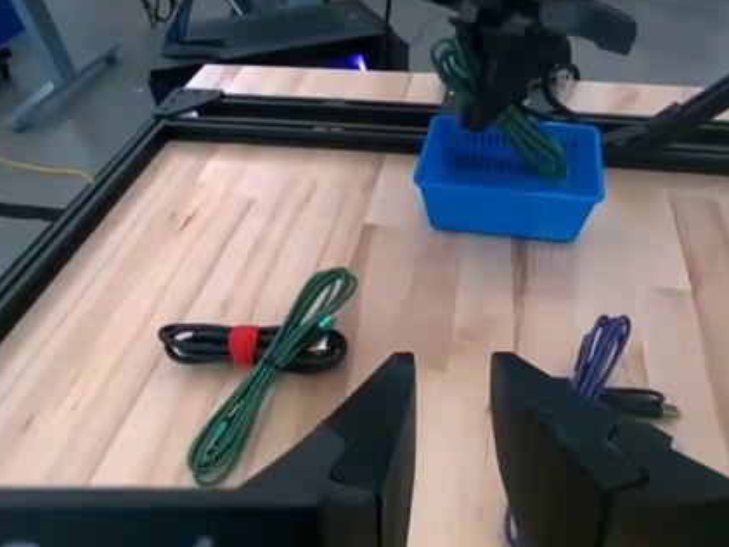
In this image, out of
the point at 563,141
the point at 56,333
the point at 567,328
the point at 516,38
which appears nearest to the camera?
the point at 516,38

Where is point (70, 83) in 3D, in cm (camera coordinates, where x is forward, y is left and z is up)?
(259.3, 130.3, 84.3)

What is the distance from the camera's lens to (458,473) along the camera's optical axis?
1.100ft

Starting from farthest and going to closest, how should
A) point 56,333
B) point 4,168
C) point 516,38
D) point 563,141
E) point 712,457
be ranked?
point 4,168 > point 563,141 > point 56,333 > point 516,38 > point 712,457

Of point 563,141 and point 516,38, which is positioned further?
point 563,141

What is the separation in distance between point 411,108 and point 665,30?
111.35 inches

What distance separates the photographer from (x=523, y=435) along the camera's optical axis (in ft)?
0.270

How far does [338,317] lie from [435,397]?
0.336ft

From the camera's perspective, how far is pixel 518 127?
1.614 ft

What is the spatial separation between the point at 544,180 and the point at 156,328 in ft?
1.187

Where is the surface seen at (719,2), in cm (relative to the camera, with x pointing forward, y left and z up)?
(299.5, -198.6, 151.7)

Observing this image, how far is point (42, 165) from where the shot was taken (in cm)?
221.1

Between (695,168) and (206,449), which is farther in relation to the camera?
(695,168)

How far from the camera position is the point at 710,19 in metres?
2.832

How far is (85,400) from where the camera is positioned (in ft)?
1.302

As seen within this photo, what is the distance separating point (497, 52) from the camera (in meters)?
0.381

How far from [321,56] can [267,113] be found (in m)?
0.618

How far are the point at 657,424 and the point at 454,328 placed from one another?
0.151 m

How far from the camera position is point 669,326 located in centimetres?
40.0

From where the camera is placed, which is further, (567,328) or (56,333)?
(56,333)

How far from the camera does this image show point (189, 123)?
62.6 centimetres

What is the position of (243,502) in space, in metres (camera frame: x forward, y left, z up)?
(0.035, 0.008, -0.014)

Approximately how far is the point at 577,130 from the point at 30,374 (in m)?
0.482
